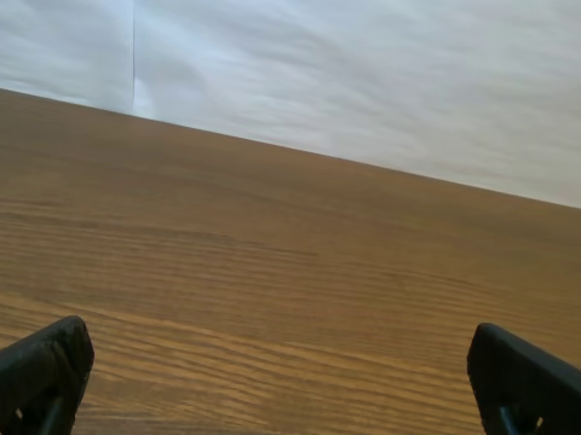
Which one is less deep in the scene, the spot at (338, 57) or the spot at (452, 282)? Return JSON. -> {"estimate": "spot at (452, 282)"}
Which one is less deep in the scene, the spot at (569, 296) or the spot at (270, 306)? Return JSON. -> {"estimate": "spot at (270, 306)"}
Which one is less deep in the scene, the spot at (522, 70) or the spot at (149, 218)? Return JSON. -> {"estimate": "spot at (149, 218)"}
